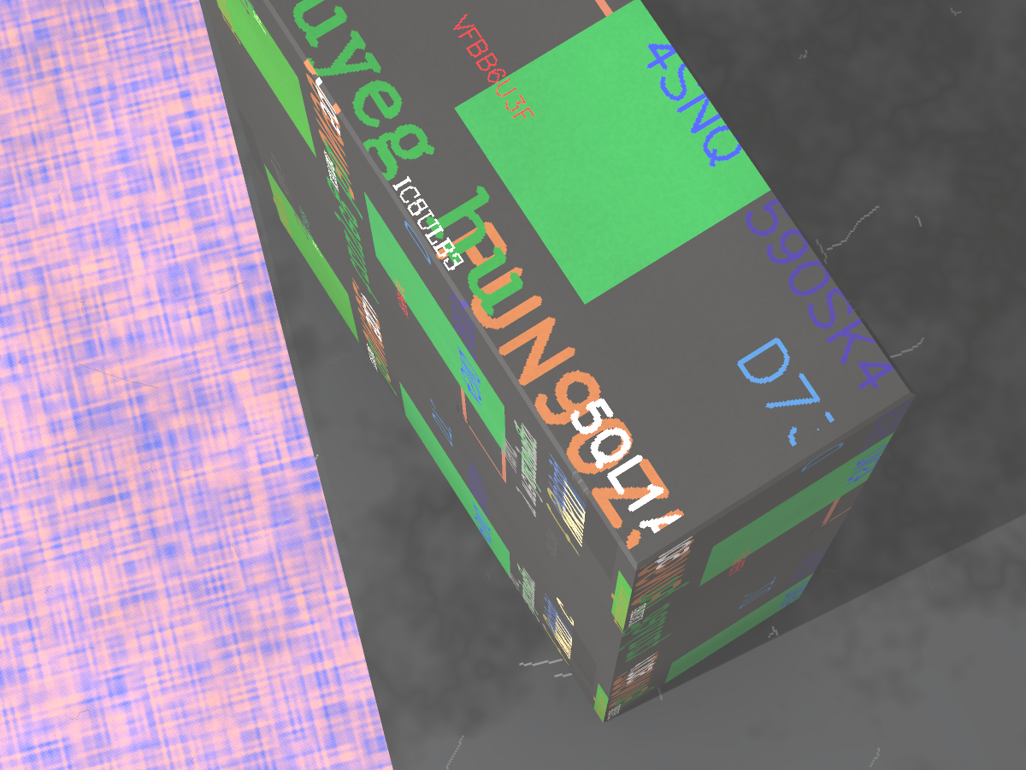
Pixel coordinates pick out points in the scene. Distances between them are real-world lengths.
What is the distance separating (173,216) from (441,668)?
709mm

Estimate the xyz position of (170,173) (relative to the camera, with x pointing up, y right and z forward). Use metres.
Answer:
(0.103, -0.167, 1.359)

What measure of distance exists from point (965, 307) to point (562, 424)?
24.9cm

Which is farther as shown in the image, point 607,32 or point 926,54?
point 926,54

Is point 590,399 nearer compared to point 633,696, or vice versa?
point 590,399

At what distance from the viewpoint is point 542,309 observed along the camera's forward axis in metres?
0.479

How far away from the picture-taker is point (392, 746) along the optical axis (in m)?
0.673

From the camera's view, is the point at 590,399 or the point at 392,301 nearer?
the point at 590,399

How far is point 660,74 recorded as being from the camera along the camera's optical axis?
48.9 cm

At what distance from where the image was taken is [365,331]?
66.4cm

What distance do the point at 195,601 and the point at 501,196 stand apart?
2.784 feet

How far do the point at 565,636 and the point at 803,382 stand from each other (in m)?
0.176

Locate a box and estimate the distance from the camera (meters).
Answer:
(574, 305), 0.479 meters

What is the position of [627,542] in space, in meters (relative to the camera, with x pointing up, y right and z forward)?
(-0.027, 0.019, 0.469)

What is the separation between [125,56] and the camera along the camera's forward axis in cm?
137.4

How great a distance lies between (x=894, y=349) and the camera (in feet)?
2.281

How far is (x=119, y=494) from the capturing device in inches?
52.00

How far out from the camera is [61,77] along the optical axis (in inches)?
53.98
